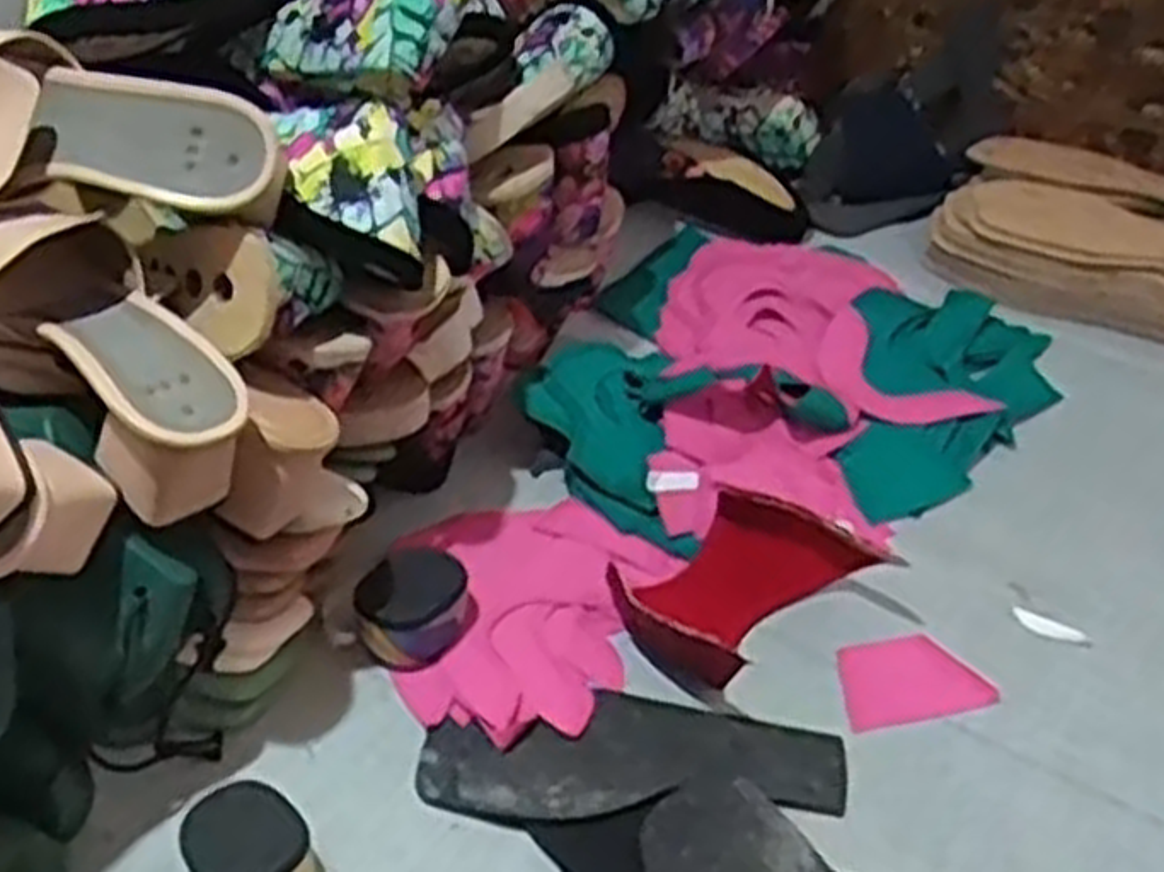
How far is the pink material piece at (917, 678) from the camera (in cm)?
69.6
